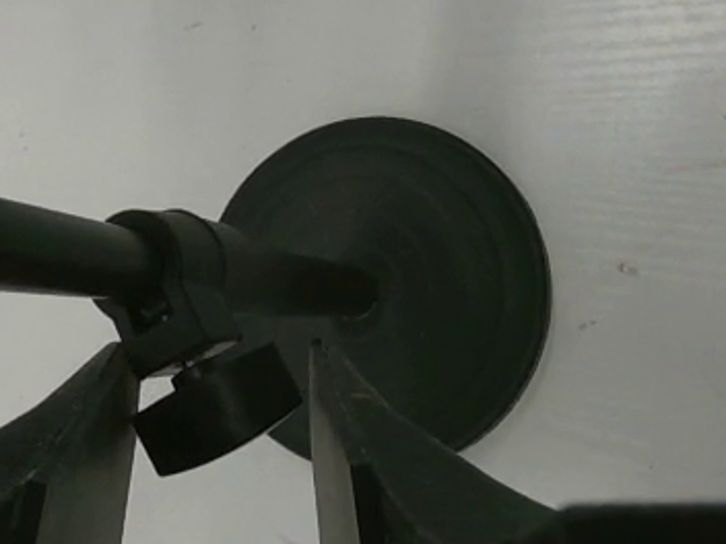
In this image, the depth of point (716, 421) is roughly 0.236 metres.
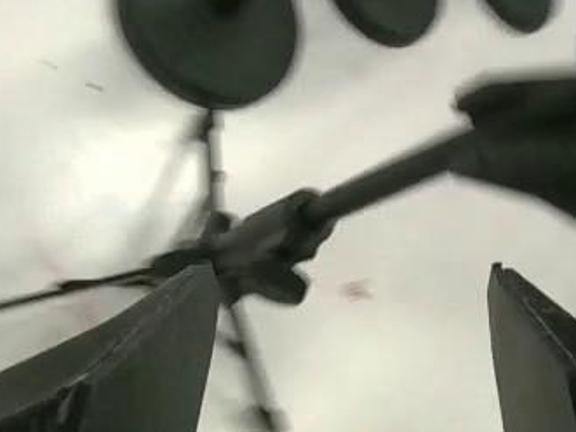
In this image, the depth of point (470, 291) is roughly 0.481 metres.
